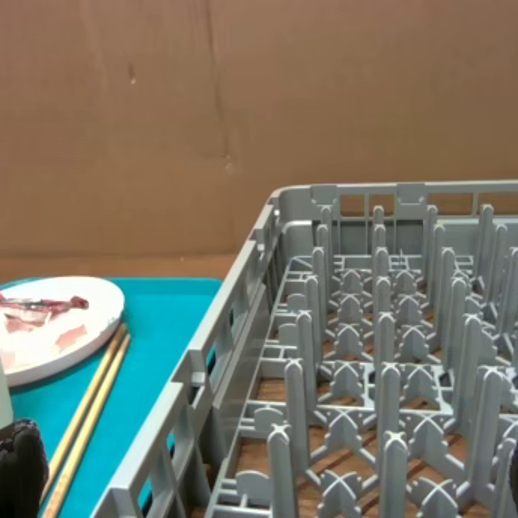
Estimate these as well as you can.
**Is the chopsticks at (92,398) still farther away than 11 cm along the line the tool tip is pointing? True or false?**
True.

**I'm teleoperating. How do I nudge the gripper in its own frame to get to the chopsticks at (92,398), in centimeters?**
Left: 14.9 cm; down: 18.6 cm; forward: 24.0 cm.

